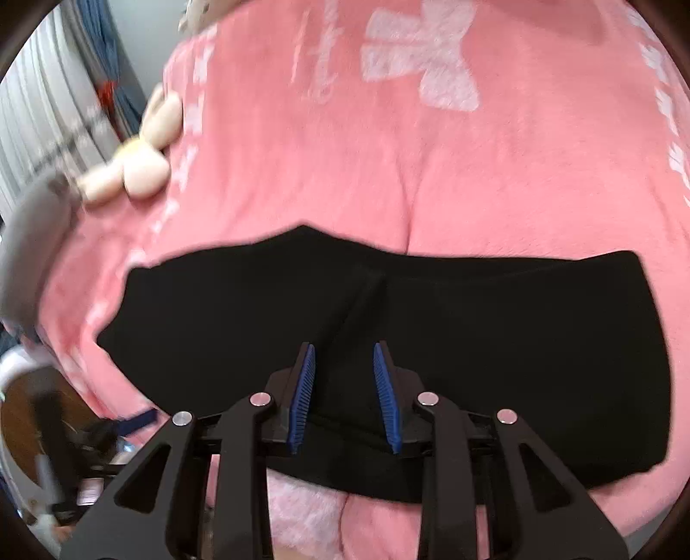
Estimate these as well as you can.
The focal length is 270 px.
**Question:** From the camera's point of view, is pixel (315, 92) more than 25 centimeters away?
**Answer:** yes

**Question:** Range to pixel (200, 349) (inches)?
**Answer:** 9.5 inches

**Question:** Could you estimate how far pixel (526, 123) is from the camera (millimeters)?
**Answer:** 285 millimeters

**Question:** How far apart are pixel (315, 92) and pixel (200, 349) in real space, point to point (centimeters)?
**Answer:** 46.4 centimeters

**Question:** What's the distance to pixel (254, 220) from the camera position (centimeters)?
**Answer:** 39.3 centimeters

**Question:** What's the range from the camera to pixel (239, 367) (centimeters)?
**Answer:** 21.7 centimeters

